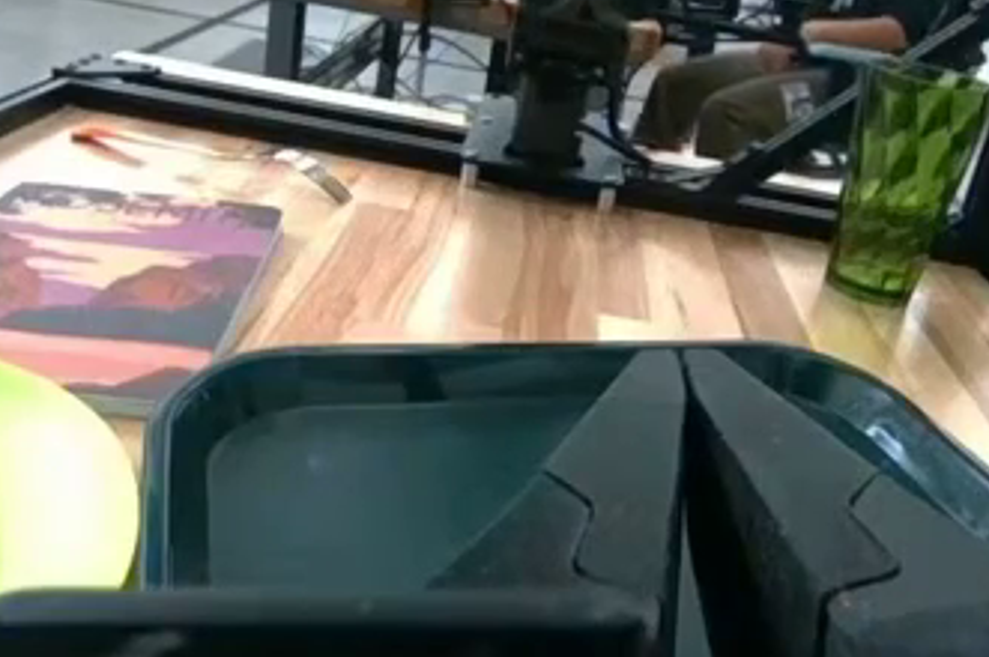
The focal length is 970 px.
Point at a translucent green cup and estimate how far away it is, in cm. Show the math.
Position in the image: (924, 114)
Edges: (889, 300), (930, 71)
Size in the image = √((930 − 889)² + (300 − 71)²) = 233 px
Physical size ≈ 16.3 cm
Depth = focal length × physical size / size in the image = 970 × 16.3 / 233 = 67.9 cm
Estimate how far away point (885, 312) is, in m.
0.665
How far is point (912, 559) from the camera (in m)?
0.062
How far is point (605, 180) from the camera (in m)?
0.749
